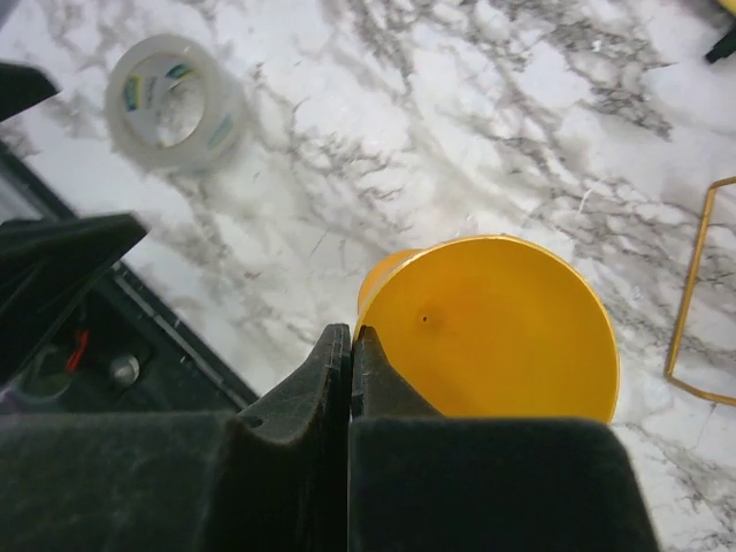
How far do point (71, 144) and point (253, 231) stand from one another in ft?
0.69

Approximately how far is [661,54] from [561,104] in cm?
7.9

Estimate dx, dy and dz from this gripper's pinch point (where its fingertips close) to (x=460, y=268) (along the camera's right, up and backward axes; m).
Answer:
(0.039, 0.024, -0.022)

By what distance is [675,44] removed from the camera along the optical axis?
33.5 cm

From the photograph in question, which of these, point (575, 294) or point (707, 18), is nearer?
point (575, 294)

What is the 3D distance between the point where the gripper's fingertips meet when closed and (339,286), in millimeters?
238

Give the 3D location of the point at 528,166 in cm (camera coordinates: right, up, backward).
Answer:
(12.4, 9.0, -35.6)

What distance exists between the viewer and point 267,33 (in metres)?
0.39

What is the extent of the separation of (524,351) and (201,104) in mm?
367

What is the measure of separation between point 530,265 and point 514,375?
0.04 metres

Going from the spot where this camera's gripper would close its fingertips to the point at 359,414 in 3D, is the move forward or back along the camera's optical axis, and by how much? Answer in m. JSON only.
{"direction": "back", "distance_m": 0.071}

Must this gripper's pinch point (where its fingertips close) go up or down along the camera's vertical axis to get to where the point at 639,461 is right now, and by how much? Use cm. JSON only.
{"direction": "down", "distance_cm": 12.1}

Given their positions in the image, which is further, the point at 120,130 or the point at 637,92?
the point at 120,130

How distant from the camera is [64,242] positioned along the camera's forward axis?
15.5 cm

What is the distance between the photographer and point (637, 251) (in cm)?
34.2

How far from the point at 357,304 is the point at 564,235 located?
175 mm

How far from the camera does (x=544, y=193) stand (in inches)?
13.93

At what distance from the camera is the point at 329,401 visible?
8.6 cm

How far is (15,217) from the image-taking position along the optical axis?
445 millimetres

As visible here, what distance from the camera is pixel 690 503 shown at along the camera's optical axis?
0.34 meters

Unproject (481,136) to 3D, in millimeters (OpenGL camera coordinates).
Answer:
(88, 115, -362)

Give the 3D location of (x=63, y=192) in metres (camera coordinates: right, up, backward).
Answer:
(-0.301, 0.085, -0.436)

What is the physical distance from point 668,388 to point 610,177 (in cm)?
16.7

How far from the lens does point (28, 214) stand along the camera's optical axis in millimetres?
442
